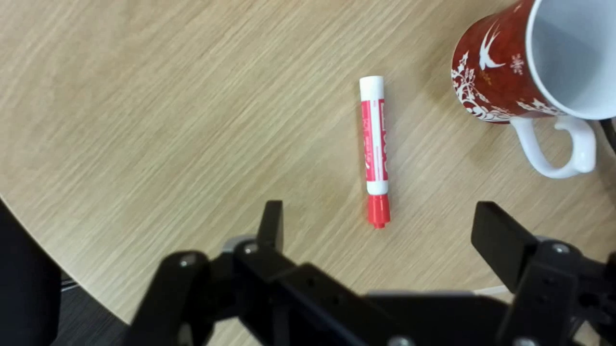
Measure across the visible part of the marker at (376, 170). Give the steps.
Real size: about 12.3 cm
Endpoints: (371, 76), (380, 228)
Size in pixels = sqrt((380 - 371)^2 + (228 - 76)^2) = 152 px
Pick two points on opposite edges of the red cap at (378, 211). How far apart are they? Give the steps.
Real size: about 2.8 cm
Endpoints: (378, 195), (378, 228)
Size in pixels = 228 - 195 = 33 px
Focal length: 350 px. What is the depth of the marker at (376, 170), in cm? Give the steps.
Distance from the camera = focal length * real size / size in pixels = 350 * 12.3 / 152 = 28.3 cm
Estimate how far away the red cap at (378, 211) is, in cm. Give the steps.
Distance from the camera = focal length * real size / size in pixels = 350 * 2.8 / 33 = 29.7 cm
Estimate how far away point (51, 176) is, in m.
0.284
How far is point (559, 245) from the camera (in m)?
0.117
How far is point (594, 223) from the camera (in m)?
0.317
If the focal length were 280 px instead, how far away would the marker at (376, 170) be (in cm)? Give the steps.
Distance from the camera = focal length * real size / size in pixels = 280 * 12.3 / 152 = 22.7 cm
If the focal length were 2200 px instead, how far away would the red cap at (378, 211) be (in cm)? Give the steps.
Distance from the camera = focal length * real size / size in pixels = 2200 * 2.8 / 33 = 186.7 cm
